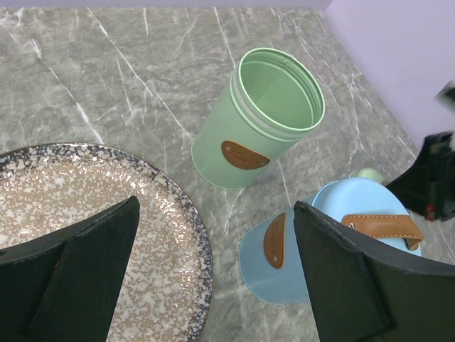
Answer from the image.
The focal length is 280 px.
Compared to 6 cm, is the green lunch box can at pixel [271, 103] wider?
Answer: Yes
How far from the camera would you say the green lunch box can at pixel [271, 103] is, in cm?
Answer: 36.7 cm
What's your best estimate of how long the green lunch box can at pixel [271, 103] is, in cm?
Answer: 18.3 cm
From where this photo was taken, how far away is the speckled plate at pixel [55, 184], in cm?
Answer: 29.6 cm
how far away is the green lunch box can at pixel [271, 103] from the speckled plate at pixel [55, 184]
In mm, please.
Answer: 273 mm
